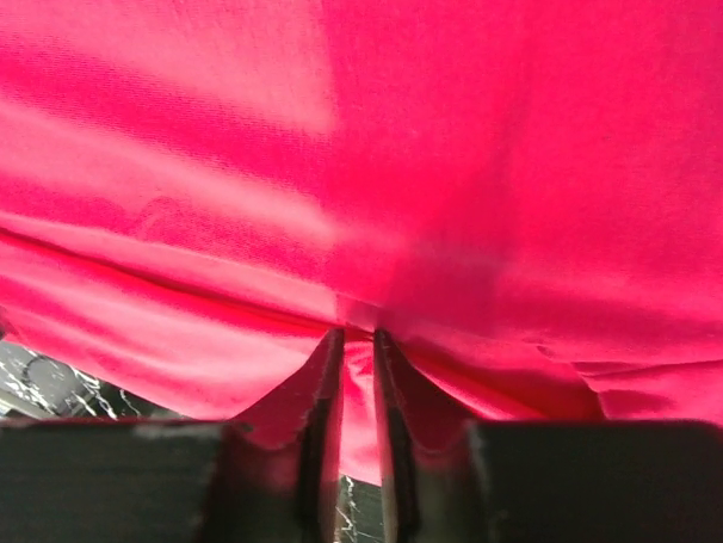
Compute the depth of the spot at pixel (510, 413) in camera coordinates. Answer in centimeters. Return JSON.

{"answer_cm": 13.5}

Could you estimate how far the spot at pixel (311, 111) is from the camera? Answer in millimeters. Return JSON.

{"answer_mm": 106}

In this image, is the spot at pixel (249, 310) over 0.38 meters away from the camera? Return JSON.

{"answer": false}

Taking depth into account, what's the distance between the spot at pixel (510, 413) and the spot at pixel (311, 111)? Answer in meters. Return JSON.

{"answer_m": 0.099}

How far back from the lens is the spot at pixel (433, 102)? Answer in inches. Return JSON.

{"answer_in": 3.6}

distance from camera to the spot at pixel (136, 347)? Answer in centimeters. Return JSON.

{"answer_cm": 22.9}

